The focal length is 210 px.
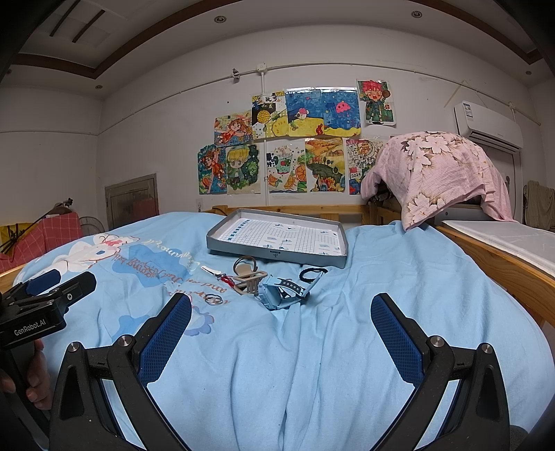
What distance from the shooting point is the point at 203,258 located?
50.6cm

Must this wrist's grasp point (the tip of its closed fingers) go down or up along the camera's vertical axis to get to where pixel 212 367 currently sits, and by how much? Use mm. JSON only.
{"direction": "down", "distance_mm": 100}

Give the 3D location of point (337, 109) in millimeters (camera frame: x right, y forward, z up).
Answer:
(389, 1221, 836)

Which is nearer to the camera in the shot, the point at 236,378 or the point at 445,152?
the point at 236,378

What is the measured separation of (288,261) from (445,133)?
29.70 inches

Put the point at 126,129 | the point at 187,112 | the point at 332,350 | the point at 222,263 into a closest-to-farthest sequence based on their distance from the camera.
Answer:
the point at 332,350
the point at 222,263
the point at 187,112
the point at 126,129

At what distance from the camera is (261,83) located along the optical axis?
1.279 m

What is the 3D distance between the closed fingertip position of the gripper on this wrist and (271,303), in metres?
0.211

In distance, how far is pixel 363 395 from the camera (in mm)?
148

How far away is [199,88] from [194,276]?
1687mm

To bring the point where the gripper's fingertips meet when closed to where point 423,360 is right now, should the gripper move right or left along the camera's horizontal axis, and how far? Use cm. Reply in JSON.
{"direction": "right", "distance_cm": 5.1}

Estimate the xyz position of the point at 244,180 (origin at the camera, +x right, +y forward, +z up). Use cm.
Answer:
(-24.8, 145.7, 37.4)

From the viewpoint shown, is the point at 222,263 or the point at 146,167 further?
the point at 146,167

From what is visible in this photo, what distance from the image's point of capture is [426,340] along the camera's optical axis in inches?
2.41

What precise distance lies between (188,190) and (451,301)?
1.721 metres

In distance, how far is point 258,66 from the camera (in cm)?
122.3

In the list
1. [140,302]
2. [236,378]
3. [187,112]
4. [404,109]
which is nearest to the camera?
[236,378]

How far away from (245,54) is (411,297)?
1874 mm

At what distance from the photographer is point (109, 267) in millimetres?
341

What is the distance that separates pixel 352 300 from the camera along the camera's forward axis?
0.300m

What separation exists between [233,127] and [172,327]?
1570mm

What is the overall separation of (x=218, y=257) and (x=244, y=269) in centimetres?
9.2

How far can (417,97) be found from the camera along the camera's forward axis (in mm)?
1058

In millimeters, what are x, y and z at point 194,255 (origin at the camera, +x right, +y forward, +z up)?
(-210, 497, -52)

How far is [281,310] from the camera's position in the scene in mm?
313

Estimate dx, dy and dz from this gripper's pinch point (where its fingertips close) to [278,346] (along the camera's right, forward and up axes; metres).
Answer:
(-0.002, 0.089, -0.090)

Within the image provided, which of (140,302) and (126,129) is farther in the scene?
(126,129)
